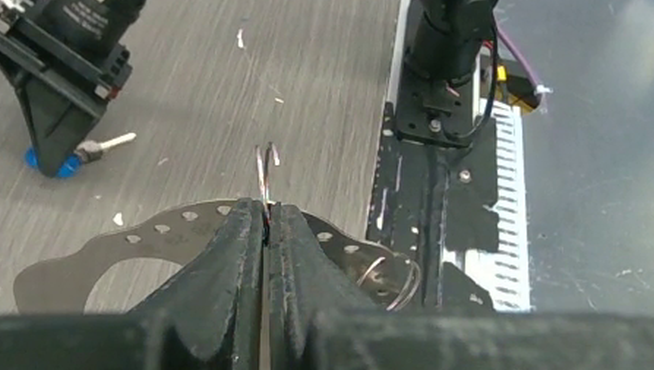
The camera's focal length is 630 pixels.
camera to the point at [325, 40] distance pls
The scene depth at the point at [325, 40] is 63.8 centimetres.

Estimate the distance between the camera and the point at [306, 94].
The point at [306, 94] has a depth from the camera of 58.9 centimetres.

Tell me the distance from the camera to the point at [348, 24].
The estimated depth of the point at [348, 24] from the camera is 65.8 centimetres.

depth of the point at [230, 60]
Along the camera's viewing axis, the point at [230, 60] is 60.0 centimetres out.

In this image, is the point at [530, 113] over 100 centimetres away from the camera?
No.

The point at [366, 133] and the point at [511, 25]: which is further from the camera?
As for the point at [366, 133] and the point at [511, 25], the farther away is the point at [511, 25].

